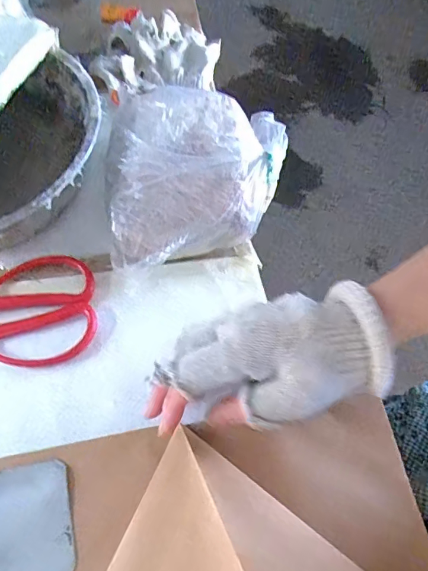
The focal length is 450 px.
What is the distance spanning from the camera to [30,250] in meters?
0.403

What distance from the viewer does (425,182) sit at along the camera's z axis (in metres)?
1.334

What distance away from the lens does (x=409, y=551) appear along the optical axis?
0.295 m

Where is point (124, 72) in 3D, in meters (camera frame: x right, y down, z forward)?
(-0.095, -0.226, 0.473)

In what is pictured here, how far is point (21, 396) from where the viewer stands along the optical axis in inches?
13.55

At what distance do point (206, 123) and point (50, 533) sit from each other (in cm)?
33.3

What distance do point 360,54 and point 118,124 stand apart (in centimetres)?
127.0

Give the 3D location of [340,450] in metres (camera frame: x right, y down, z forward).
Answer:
(0.093, 0.121, 0.327)

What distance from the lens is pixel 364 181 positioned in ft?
4.109

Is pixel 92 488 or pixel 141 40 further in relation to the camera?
pixel 141 40

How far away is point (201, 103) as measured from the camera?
15.59 inches

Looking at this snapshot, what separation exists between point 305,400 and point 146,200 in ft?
0.653

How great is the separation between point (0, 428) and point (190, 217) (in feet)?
0.703

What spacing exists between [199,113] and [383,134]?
114.4 centimetres

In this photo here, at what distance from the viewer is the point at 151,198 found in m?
0.361

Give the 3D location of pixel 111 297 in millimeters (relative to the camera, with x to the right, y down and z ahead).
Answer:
(-88, 10, 384)

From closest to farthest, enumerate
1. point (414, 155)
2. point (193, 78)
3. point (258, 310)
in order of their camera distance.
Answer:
point (258, 310)
point (193, 78)
point (414, 155)

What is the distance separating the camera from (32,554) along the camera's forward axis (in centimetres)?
28.9

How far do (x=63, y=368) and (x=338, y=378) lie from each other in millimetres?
214

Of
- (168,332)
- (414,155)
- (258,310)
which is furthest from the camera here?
(414,155)

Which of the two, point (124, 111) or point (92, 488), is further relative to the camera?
point (124, 111)

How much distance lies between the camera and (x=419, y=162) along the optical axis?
4.405 feet

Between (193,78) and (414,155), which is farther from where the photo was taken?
(414,155)
